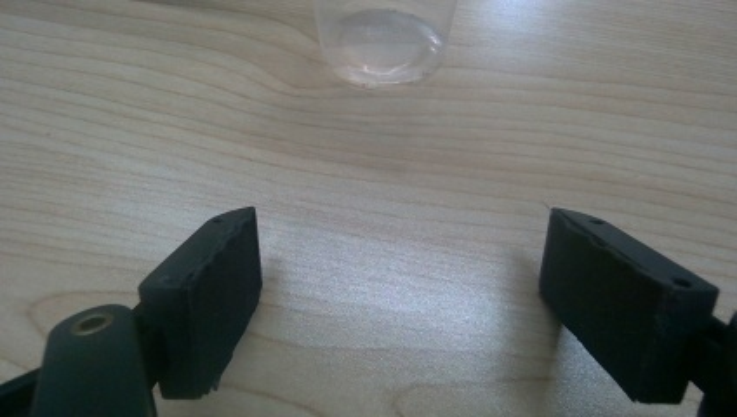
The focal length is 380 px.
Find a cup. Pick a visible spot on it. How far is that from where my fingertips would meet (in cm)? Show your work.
Where the fingertips would meet: at (397, 237), depth ≈ 11.2 cm
Cup: at (383, 35), depth ≈ 15.5 cm
Forward = object depth - fingertip depth = 15.5 - 11.2 = 4.3 cm
Right of the fingertips ≈ -0.2 cm
Down from the fingertips ≈ -8.0 cm
Total distance = √(forward² + right² + down²) = √(4.3² + (-0.2)² + (-8.0)²) = 9.1 cm
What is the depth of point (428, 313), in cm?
10.2
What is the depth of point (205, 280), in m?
0.066
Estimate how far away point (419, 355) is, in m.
0.097
